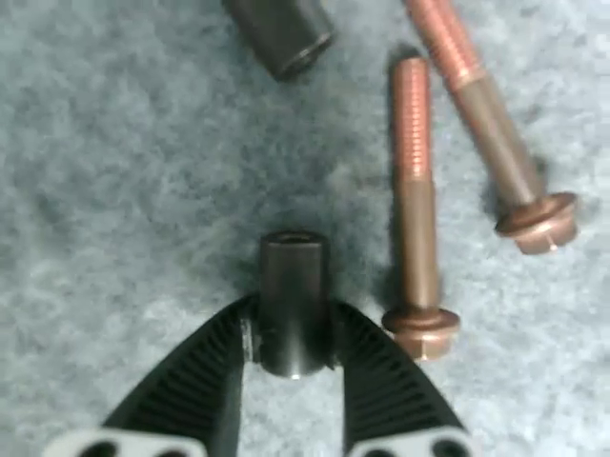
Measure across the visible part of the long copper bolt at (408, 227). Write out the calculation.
Real size: about 7.6 cm
Opposite edges: (392, 92), (425, 358)
Size in pixels = sqrt((425 - 392)^2 + (358 - 92)^2) = 268 px
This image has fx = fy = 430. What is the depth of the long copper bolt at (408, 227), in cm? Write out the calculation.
Depth = focal length * real size / size in pixels = 430 * 7.6 / 268 = 12.2 cm
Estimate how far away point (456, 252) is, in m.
0.132
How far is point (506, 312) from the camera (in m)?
0.135
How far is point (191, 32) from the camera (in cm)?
12.2
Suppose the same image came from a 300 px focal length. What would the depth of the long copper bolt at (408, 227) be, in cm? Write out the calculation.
Depth = focal length * real size / size in pixels = 300 * 7.6 / 268 = 8.5 cm
